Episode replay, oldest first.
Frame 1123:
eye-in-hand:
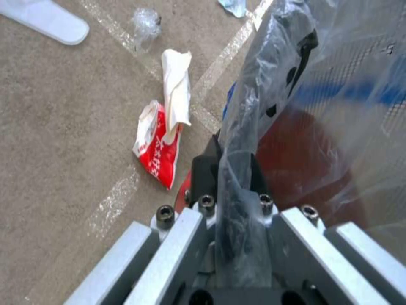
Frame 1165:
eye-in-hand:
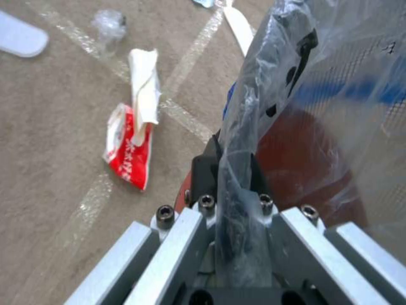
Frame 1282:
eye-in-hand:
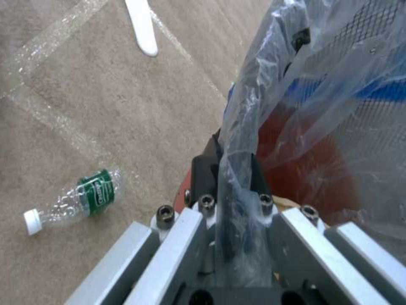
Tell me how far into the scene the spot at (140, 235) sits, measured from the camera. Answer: 79 millimetres
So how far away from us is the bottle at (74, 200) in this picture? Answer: 425 millimetres
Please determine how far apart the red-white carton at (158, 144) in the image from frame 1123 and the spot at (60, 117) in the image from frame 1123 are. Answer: 214 millimetres
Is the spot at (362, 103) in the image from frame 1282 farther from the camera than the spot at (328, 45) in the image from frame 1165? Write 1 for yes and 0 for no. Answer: 1
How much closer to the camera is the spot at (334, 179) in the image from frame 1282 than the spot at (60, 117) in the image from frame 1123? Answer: 246 millimetres
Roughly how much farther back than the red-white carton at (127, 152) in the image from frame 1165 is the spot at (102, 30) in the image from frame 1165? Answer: 101 millimetres
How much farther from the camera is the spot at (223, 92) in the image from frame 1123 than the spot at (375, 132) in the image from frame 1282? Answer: 484 millimetres
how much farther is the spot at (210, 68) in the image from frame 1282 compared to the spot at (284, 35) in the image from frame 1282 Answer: 897 millimetres
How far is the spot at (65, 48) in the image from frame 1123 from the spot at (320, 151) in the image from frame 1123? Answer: 584 millimetres
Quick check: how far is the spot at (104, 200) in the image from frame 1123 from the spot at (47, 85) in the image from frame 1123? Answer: 245 millimetres
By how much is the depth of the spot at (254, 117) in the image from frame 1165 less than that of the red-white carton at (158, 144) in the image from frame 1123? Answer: 347 millimetres
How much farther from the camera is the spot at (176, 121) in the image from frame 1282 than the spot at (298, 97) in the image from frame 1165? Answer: 561 millimetres
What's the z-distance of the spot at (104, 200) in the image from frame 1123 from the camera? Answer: 407 millimetres
